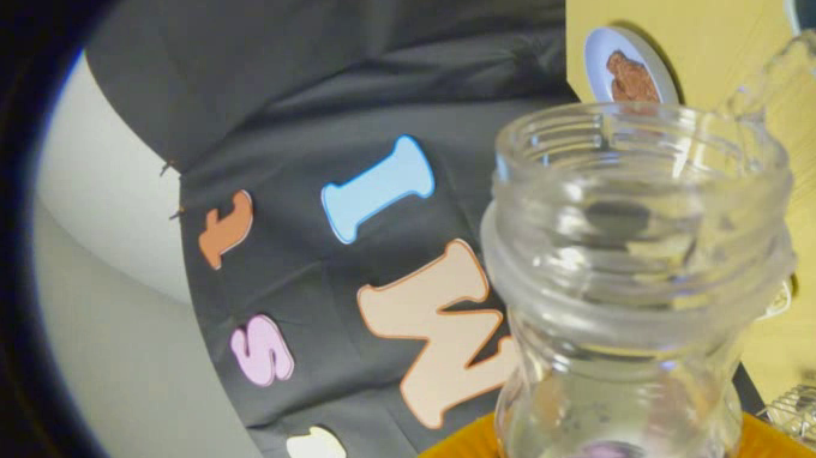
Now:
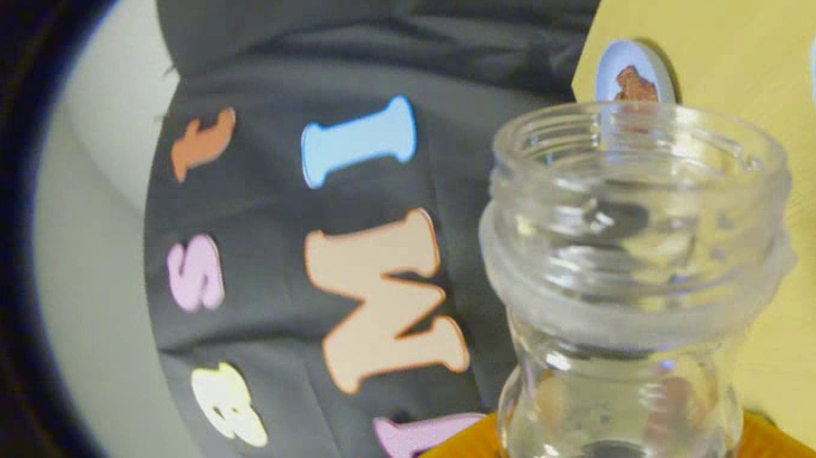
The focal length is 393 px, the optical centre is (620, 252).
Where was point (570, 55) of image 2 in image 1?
[557, 51]
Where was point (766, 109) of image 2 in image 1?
[763, 70]
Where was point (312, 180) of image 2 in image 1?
[344, 237]
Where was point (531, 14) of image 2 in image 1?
[504, 21]
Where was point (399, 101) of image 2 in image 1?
[403, 140]
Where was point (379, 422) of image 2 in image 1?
hidden
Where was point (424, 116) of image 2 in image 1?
[433, 149]
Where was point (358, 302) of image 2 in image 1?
[422, 342]
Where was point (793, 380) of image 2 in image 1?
out of view
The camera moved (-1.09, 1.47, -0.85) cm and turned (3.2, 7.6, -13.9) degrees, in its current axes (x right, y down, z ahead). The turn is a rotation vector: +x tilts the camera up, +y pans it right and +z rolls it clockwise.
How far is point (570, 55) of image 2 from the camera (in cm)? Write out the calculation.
In image 1: (557, 51)
Lens distortion: too large to triangulate
Depth by eye: about 77.5 cm
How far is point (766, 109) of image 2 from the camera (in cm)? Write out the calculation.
In image 1: (763, 70)
Lens distortion: too large to triangulate
Depth by eye: about 26.9 cm
